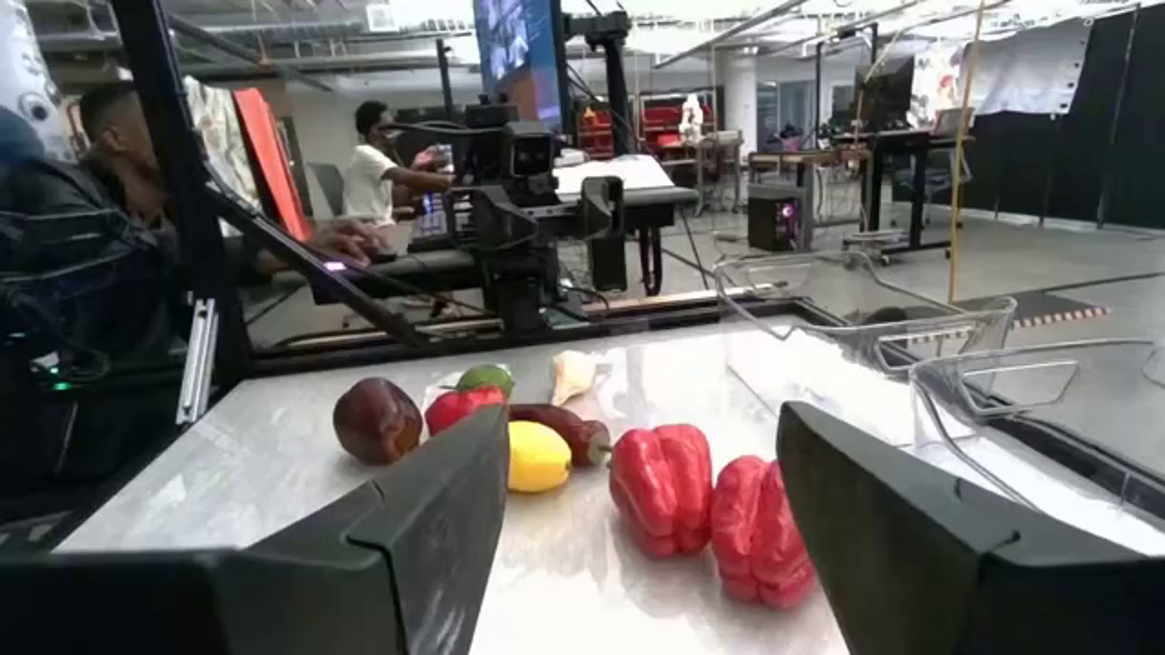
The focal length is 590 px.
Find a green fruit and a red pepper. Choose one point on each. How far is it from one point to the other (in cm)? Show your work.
Green fruit: at (486, 372), depth ≈ 58.5 cm
Red pepper: at (661, 461), depth ≈ 36.7 cm
Offset across the image ≈ 15.2 cm
Depth offset = 58.5 - 36.7 = 21.8 cm
Distance = √(offset across the image² + depth offset²) = √(15.2² + 21.8²) = 26.6 cm
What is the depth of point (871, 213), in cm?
509.1
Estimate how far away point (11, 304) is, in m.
0.741
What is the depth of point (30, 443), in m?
0.743
